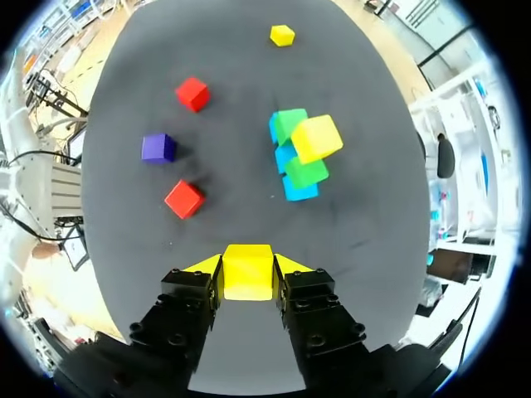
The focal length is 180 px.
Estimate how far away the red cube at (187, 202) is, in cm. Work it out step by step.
True size: about 3.3 cm
Edges: (172, 189), (196, 210)
Size in pixels = sqrt((196 - 172)^2 + (210 - 189)^2) = 32 px
Depth = focal length * true size / size in pixels = 180 * 3.3 / 32 = 18.6 cm
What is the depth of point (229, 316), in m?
0.20
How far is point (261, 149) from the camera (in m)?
0.21
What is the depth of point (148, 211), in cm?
19.5
